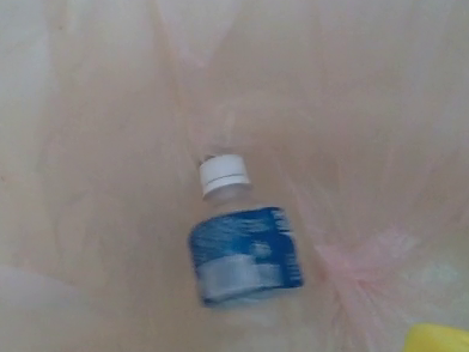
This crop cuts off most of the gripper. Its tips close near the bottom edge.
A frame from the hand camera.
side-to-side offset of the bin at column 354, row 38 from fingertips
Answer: Just about 79 millimetres to the right.
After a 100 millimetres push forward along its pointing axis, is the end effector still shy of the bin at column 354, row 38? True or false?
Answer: True
